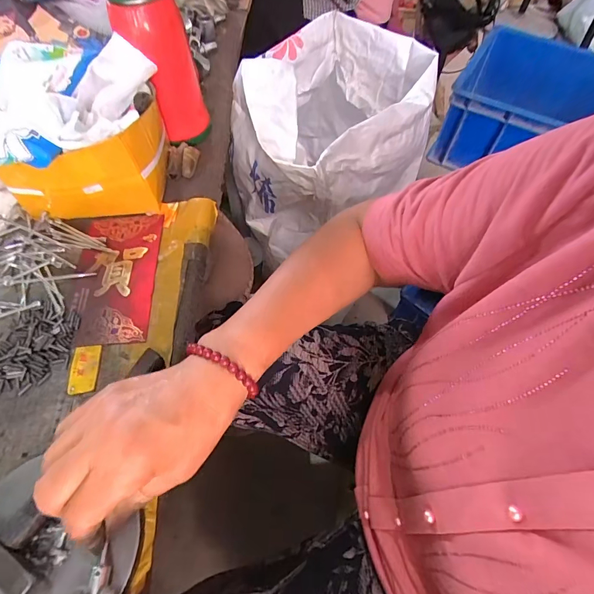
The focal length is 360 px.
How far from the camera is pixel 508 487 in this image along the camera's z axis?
235 mm

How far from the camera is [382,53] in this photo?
661mm

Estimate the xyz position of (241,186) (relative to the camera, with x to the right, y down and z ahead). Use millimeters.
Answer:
(-113, -223, 731)

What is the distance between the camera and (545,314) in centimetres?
22.5

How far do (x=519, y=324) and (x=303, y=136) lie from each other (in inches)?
30.40

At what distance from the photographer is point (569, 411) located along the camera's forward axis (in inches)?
8.10

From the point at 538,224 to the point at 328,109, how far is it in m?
0.693

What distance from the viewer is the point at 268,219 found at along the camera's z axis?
745 mm

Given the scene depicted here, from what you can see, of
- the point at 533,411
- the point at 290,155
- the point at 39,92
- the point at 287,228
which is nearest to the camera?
the point at 533,411

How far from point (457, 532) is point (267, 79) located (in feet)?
1.969

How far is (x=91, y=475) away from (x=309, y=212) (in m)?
0.499

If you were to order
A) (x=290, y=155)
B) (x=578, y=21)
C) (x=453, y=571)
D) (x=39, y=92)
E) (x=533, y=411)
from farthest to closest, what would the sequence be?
(x=578, y=21), (x=290, y=155), (x=39, y=92), (x=453, y=571), (x=533, y=411)

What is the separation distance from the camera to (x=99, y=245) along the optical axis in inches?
15.89

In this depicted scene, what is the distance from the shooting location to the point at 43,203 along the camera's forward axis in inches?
16.06

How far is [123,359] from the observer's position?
1.116 feet

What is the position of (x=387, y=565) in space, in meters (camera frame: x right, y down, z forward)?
(0.089, 0.264, 0.358)

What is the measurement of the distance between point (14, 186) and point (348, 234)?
355 millimetres

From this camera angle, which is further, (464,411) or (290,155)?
(290,155)

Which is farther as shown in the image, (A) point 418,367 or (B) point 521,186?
(A) point 418,367

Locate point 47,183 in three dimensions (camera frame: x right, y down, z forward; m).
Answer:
(-0.264, -0.120, 0.383)

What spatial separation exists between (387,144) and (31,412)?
571 mm

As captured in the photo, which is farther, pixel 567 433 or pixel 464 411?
pixel 464 411

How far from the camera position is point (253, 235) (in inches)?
35.39
